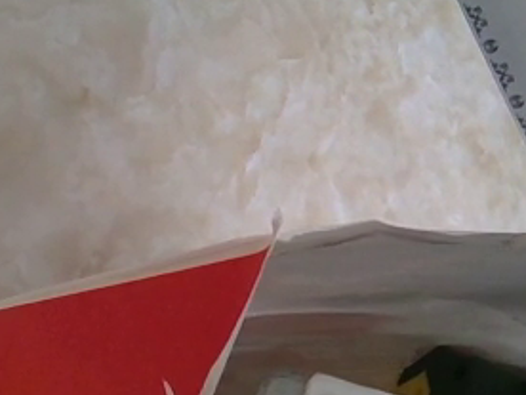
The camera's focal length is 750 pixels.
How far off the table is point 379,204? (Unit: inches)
0.0 inches
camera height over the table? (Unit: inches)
12.9 inches
